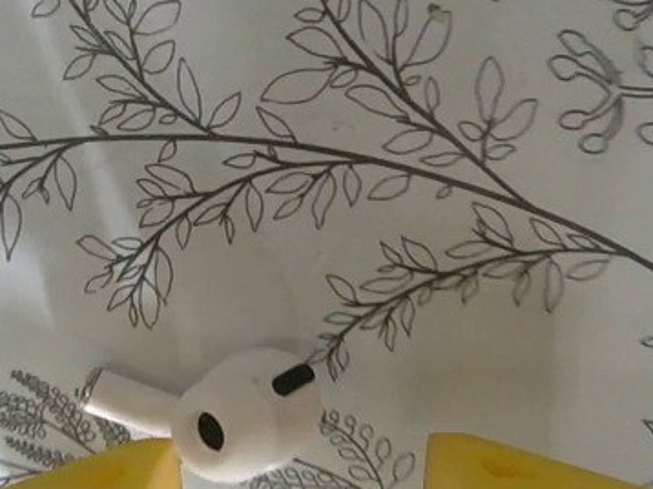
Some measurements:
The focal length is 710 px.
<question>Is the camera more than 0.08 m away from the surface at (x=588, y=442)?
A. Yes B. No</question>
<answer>A. Yes</answer>
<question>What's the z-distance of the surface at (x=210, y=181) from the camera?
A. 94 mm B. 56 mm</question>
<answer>A. 94 mm</answer>
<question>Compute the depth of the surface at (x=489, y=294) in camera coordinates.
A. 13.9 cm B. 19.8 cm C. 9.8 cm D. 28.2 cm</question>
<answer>C. 9.8 cm</answer>
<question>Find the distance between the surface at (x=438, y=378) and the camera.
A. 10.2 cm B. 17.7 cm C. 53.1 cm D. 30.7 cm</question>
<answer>A. 10.2 cm</answer>
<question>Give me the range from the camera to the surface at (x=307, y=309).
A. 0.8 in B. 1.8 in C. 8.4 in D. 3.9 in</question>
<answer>D. 3.9 in</answer>
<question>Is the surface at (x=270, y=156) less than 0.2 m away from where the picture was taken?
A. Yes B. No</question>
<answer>A. Yes</answer>
